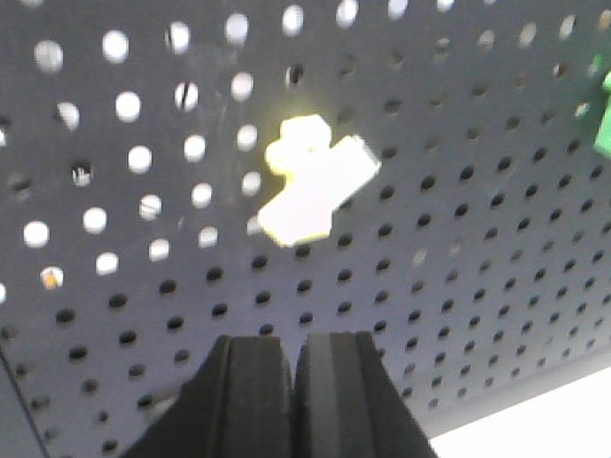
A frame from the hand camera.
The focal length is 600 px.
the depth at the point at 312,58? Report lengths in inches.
6.8 in
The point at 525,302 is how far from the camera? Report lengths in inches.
10.7 in
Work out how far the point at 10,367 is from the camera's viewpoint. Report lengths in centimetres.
18.8 cm
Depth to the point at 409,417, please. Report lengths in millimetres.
85 mm
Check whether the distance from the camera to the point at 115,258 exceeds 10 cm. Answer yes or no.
yes
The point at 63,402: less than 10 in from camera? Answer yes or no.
yes
